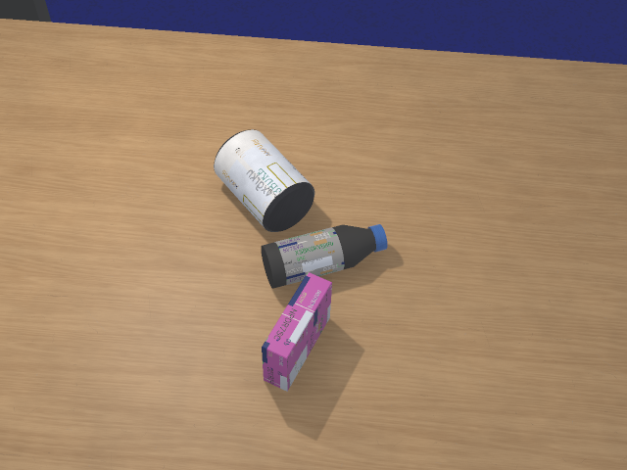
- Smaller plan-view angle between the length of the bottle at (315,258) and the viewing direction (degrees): 70°
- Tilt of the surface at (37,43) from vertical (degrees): 90°
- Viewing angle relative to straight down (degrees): 36°
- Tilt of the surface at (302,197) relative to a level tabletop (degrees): 90°
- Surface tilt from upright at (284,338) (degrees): 90°
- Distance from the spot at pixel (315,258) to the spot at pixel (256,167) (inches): 5.1 in
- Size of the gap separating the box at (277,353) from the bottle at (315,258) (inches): 1.0 in
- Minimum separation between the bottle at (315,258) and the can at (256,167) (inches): 1.0 in
